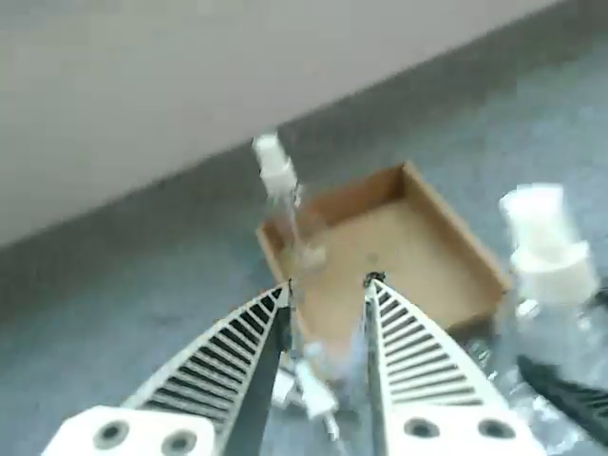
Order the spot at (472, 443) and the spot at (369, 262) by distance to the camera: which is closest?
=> The spot at (472, 443)
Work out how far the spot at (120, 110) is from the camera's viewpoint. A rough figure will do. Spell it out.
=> Seventeen inches
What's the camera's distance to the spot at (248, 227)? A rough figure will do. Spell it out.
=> Seventeen inches
